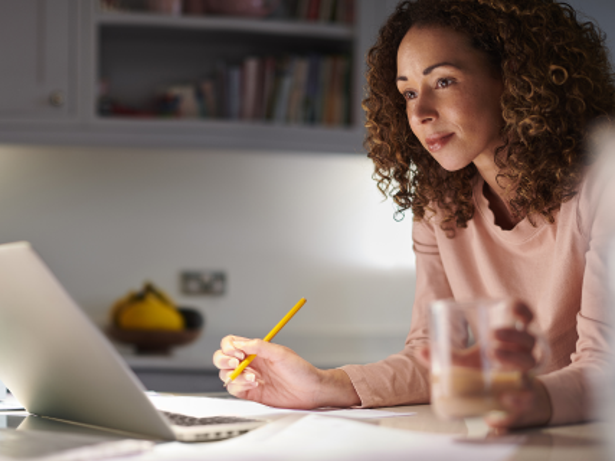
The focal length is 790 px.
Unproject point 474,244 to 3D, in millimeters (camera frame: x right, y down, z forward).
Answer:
(260, 21, 1238)

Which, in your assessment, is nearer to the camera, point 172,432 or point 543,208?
point 172,432

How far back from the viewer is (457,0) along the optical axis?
3.86ft

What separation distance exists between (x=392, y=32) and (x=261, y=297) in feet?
5.18

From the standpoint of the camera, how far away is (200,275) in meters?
2.73

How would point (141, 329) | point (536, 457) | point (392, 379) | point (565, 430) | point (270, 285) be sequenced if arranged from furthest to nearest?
point (270, 285) → point (141, 329) → point (392, 379) → point (565, 430) → point (536, 457)

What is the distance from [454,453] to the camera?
492 millimetres

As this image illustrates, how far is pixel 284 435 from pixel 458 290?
74 centimetres

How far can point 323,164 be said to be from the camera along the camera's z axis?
282 cm

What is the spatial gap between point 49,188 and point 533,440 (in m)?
2.34

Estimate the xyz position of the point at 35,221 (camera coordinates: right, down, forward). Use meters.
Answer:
(-0.92, -0.03, 2.67)

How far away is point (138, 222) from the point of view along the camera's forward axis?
2717mm

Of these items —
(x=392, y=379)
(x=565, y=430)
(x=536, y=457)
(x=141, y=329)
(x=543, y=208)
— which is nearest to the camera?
(x=536, y=457)

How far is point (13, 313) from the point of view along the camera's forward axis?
0.56m

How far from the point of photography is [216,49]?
270 cm

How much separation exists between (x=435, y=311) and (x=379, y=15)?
2.16 m

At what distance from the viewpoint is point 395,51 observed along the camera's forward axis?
134 centimetres

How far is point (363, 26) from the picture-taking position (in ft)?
8.28

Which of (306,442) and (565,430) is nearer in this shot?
(306,442)

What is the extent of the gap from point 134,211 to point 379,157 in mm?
1496

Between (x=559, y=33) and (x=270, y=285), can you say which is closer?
(x=559, y=33)

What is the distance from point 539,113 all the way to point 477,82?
4.3 inches

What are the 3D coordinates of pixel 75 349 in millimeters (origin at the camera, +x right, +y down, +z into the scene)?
(-154, 79, 525)
